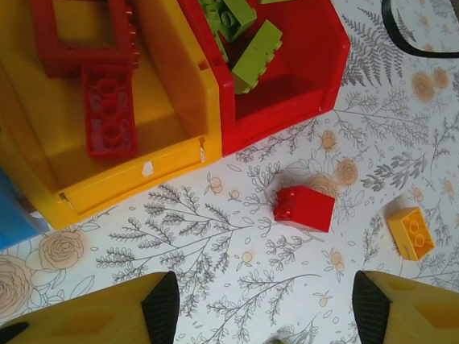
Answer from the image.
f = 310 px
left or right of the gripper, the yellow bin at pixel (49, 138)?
Left, no doubt.
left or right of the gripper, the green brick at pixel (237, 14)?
Left, no doubt.
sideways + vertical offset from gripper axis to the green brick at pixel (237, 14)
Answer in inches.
Go 0.9in left and 3.0in up.
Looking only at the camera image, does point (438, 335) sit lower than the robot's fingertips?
Yes.
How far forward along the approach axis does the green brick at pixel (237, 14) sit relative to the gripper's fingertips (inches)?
Around 8.7in forward.
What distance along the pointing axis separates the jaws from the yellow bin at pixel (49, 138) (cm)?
Around 13.7cm to go.
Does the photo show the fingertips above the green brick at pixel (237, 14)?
No.
